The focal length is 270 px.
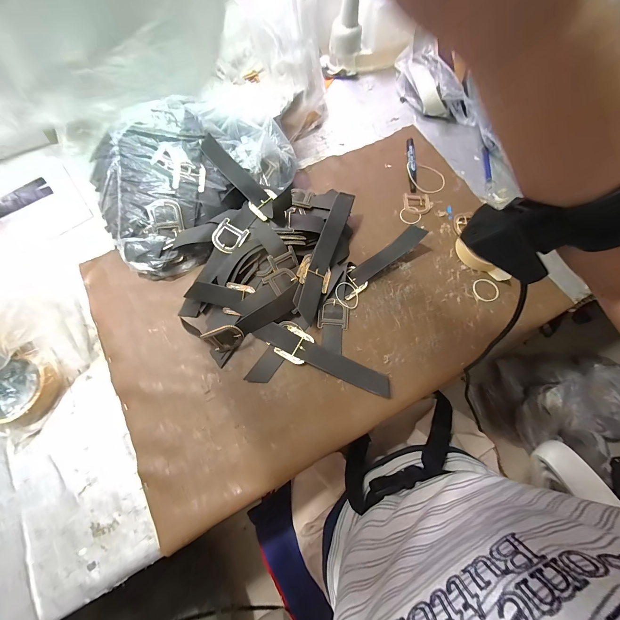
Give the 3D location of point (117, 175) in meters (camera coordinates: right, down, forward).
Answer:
(-0.313, -0.219, 0.439)

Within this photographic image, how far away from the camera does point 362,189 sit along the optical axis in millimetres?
534

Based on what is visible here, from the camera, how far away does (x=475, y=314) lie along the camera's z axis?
432 mm

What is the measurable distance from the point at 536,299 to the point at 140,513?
0.645 m

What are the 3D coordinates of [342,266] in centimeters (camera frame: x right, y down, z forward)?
(5.3, -7.1, 44.6)

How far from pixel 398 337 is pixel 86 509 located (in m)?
0.477

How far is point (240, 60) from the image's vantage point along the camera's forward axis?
1.898 ft

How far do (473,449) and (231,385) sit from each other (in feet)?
1.477

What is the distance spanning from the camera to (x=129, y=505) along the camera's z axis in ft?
1.122

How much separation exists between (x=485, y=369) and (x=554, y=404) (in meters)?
0.220

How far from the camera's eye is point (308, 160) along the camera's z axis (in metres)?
0.559

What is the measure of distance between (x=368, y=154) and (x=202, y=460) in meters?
0.628

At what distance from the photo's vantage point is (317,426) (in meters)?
0.379

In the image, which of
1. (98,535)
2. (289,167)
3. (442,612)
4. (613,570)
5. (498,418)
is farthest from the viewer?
(498,418)

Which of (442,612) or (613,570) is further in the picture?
(442,612)

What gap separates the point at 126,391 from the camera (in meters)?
0.393

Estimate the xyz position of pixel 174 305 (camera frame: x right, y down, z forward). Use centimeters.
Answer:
(-22.4, -0.7, 44.5)

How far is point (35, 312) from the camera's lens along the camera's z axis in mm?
353

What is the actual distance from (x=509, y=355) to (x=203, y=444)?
3.687 ft

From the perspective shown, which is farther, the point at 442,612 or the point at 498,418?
the point at 498,418

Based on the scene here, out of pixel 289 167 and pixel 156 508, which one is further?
pixel 289 167

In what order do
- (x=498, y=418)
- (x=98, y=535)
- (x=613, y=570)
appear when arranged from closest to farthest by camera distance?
(x=613, y=570)
(x=98, y=535)
(x=498, y=418)

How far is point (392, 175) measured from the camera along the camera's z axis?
54.1 centimetres
